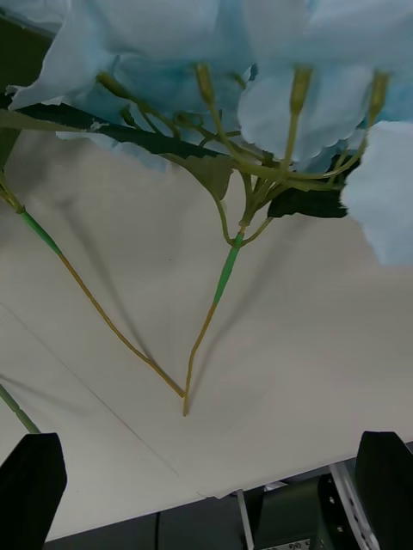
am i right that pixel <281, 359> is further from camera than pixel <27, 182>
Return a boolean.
True
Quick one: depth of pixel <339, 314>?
21.3 centimeters
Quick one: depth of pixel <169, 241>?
20.6 centimeters
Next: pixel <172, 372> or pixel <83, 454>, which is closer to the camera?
Pixel <172, 372>
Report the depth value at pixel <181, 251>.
20.8 centimeters
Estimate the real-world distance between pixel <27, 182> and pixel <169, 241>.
9.1 centimeters
